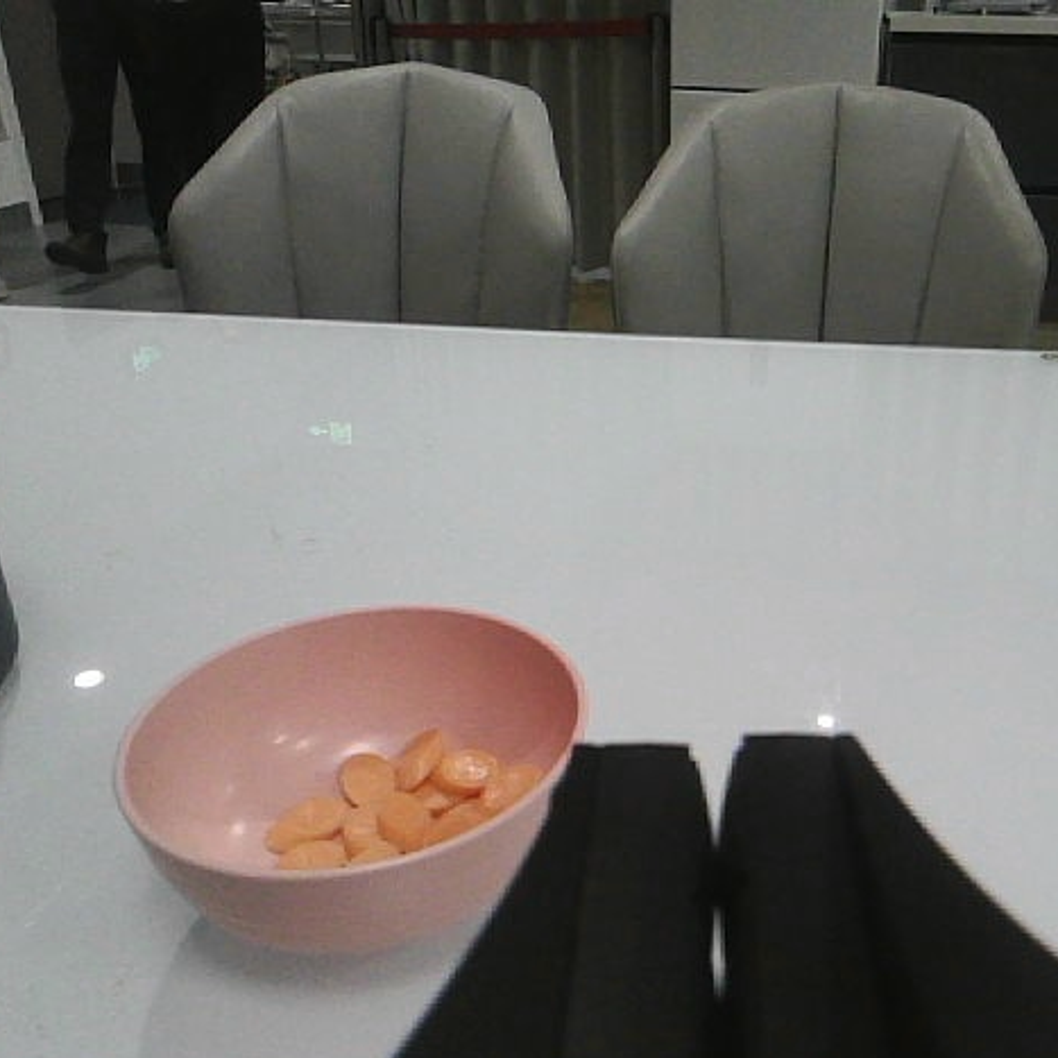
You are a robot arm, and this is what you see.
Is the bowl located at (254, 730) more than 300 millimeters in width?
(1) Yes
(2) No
2
